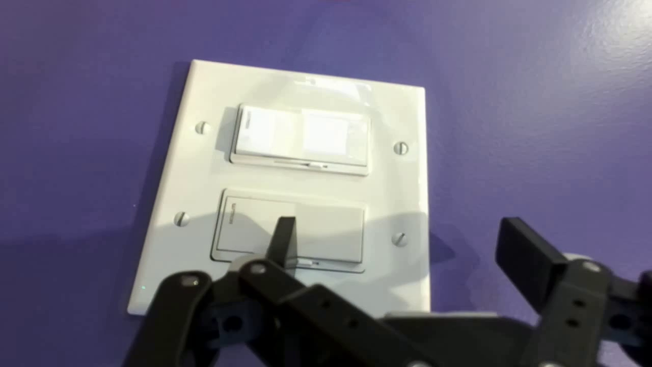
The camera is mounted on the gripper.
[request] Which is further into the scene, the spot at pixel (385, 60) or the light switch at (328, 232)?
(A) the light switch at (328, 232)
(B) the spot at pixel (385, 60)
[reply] (B) the spot at pixel (385, 60)
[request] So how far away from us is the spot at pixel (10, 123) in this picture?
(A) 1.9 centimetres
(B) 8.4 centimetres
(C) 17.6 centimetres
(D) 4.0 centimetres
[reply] (C) 17.6 centimetres
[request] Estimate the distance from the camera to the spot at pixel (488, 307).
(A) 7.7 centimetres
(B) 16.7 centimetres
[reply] (B) 16.7 centimetres
